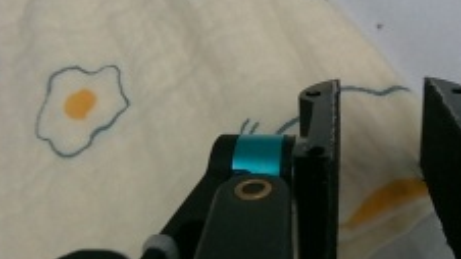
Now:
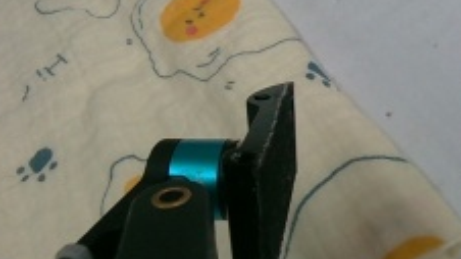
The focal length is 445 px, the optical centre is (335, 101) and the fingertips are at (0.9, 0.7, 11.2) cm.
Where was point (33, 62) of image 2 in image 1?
out of view
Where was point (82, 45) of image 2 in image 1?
out of view
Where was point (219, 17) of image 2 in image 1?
out of view
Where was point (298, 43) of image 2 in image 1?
out of view
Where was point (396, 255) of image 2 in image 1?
[382, 194]
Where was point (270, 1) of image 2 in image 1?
out of view
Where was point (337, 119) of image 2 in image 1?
[321, 37]
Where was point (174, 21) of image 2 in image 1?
out of view
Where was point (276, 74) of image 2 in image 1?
out of view
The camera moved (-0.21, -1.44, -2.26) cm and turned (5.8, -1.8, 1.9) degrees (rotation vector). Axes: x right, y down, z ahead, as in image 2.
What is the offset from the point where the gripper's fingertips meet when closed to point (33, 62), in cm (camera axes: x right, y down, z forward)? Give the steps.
In image 1: out of view, so can't triangulate
Estimated depth ≈ 20.9 cm
Right of the camera = (x - centre x) * depth / focal length = (33 - 335) * 20.9 / 445 = -14.2 cm
Down from the camera = (y - centre y) * depth / focal length = (62 - 101) * 20.9 / 445 = -1.8 cm
From the fingertips = (right, down, depth) - fingertips = (-14.2, -1.8, 20.9) - (0.9, 0.7, 11.2) = (-15.1, -2.5, 9.7) cm
Between the fingers? no
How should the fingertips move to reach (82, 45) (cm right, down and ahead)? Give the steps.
In image 1: out of view, so can't triangulate
Estimated depth ≈ 20.8 cm
Right of the camera = (x - centre x) * depth / focal length = (82 - 335) * 20.8 / 445 = -11.8 cm
Down from the camera = (y - centre y) * depth / focal length = (45 - 101) * 20.8 / 445 = -2.6 cm
From the fingertips = (right, down, depth) - fingertips = (-11.8, -2.6, 20.8) - (0.9, 0.7, 11.2) = (-12.7, -3.3, 9.6) cm
Between the fingers? no
